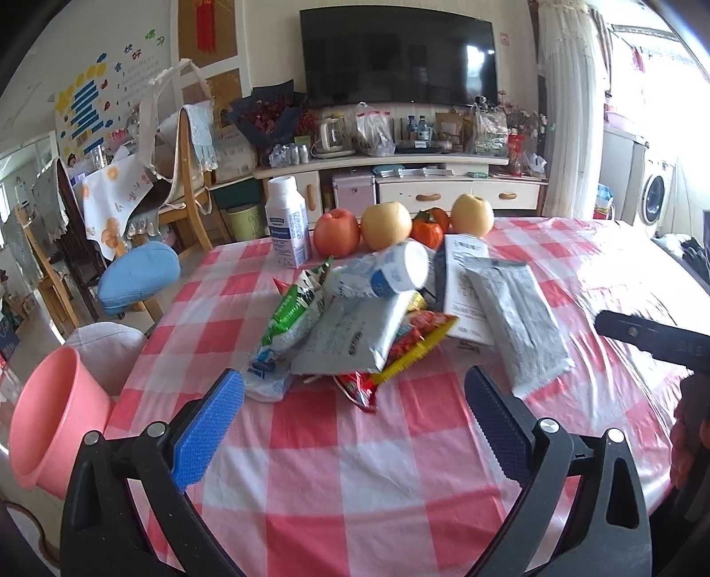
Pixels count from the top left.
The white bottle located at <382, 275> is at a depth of 20.5 cm.
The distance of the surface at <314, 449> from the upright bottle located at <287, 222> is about 29.5 cm.
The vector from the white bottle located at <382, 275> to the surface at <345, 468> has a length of 15.0 cm.
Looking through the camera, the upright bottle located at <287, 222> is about 37.0 cm away.
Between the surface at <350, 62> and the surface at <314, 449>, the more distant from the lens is the surface at <350, 62>.
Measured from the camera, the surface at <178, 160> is 97.2 cm away.
